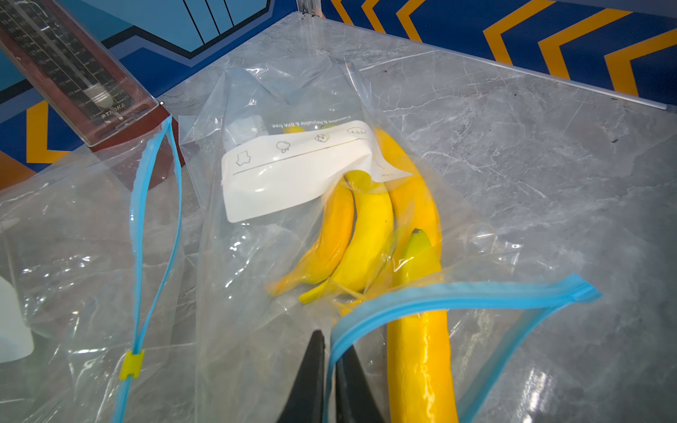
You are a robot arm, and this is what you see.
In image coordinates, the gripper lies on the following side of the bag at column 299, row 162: right.
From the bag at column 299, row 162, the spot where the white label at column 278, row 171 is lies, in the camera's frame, 1.8 centimeters to the left, 0.7 centimeters down and 0.0 centimeters back.
